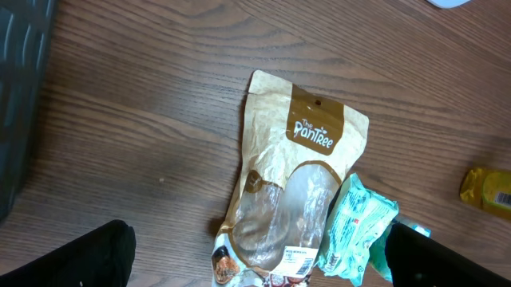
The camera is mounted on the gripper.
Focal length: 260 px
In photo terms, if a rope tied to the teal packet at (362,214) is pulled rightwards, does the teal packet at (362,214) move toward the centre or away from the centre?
away from the centre
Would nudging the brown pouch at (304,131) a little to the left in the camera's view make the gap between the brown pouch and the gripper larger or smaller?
smaller
